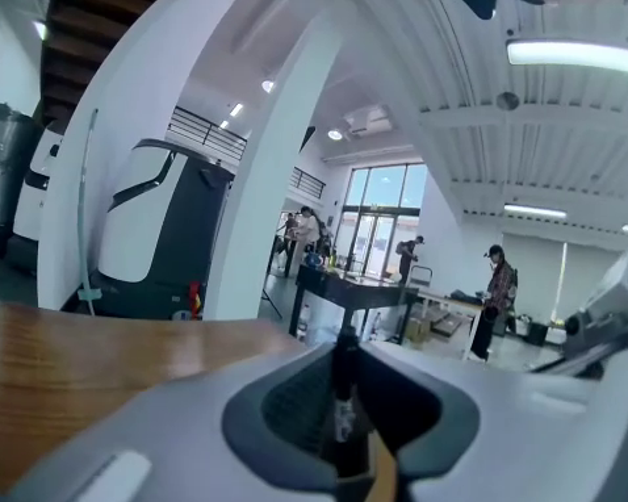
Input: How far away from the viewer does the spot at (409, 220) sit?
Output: approx. 533 centimeters
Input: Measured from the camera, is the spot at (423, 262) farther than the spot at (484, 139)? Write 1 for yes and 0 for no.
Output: 1
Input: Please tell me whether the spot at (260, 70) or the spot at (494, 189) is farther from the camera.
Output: the spot at (260, 70)
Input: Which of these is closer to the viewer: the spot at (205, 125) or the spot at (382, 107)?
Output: the spot at (382, 107)
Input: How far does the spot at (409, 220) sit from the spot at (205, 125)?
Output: approx. 664 centimeters
